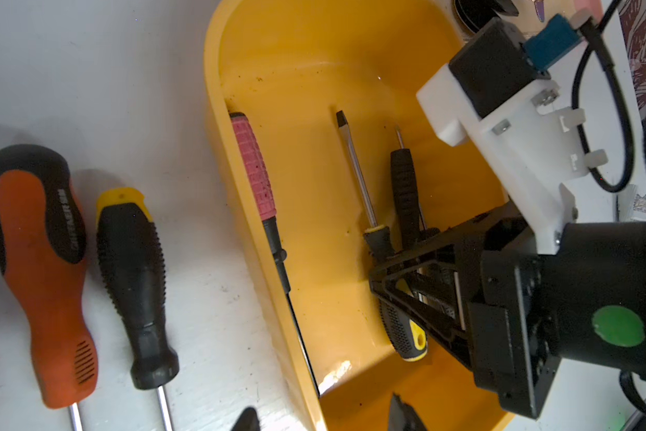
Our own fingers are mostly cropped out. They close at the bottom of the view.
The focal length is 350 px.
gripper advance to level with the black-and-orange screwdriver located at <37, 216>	5.9 cm
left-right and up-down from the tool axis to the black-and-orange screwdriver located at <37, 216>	11.1 cm left, 2.9 cm up
